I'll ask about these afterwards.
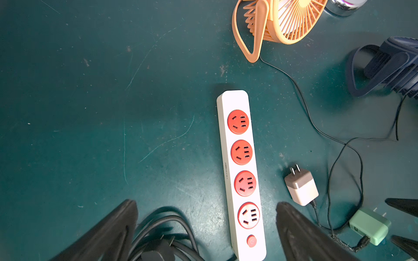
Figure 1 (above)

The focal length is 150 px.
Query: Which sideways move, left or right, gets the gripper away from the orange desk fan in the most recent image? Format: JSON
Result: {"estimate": "left"}
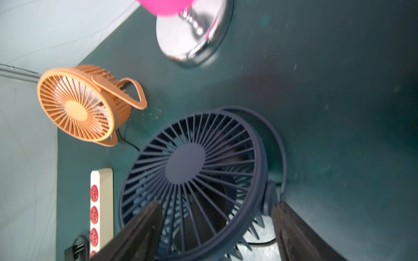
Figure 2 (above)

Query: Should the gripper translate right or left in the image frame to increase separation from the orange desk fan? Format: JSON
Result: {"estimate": "right"}
